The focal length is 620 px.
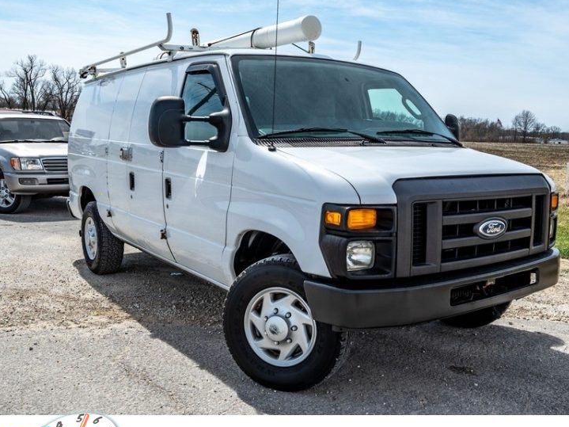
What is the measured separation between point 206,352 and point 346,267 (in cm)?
174

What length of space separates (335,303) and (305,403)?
2.60 ft

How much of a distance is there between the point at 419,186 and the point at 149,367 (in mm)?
2321

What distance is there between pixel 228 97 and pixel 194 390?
2037mm

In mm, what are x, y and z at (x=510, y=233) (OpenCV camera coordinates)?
(1484, 131, 3993)

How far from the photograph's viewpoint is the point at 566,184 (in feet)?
50.8

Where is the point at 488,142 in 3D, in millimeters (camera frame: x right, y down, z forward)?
(22365, -7712, 66394)

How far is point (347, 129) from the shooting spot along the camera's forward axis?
4.52 m

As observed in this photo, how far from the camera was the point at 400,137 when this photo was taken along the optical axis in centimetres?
463

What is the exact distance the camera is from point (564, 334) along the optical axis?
16.7 ft

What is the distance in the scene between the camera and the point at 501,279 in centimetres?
407

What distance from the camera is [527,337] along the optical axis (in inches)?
198

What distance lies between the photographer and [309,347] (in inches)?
152

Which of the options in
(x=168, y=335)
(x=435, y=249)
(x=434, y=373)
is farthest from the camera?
(x=168, y=335)

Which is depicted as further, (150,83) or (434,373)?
(150,83)

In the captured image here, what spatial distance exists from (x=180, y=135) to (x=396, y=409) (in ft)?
7.67

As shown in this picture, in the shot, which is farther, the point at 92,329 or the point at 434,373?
the point at 92,329

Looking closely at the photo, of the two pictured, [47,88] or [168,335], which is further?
[47,88]

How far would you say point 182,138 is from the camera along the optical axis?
444 centimetres

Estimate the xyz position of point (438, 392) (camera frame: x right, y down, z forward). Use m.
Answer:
(1.01, 1.17, 4.03)

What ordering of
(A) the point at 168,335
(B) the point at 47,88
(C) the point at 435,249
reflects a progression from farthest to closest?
(B) the point at 47,88 → (A) the point at 168,335 → (C) the point at 435,249

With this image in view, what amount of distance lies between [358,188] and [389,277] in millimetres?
545

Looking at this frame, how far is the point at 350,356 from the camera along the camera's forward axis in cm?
460
